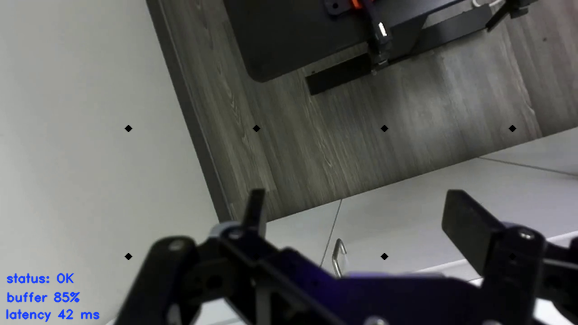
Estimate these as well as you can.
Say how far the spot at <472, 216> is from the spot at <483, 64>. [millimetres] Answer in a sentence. The direct distance between the spot at <472, 216> and the spot at <483, 64> works out to 1335 millimeters.
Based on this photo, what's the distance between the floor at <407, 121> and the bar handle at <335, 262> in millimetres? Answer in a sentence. The estimated distance from the bar handle at <335, 262> to the floor at <407, 121> is 956 millimeters.
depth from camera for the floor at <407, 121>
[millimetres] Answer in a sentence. The estimated depth of the floor at <407, 121> from the camera is 1309 millimeters.
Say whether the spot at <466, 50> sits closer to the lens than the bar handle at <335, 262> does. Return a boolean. false
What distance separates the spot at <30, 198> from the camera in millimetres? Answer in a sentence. In this image, the depth of the spot at <30, 198> is roughly 663 millimeters.
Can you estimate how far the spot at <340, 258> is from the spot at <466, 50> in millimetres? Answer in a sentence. Measured in 3D, the distance from the spot at <466, 50> to the spot at <340, 258> is 1074 millimeters.
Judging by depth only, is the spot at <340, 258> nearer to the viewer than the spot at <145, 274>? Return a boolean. false
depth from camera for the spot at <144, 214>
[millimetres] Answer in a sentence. The z-distance from the camera to the spot at <144, 214> is 986 millimeters.
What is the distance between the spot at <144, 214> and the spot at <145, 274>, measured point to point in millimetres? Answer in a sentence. In the real scene, the spot at <144, 214> and the spot at <145, 274> are separated by 983 millimeters, point to point.
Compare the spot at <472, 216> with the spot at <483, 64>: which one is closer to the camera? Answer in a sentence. Checking the spot at <472, 216> against the spot at <483, 64>, the one with less depth is the spot at <472, 216>.
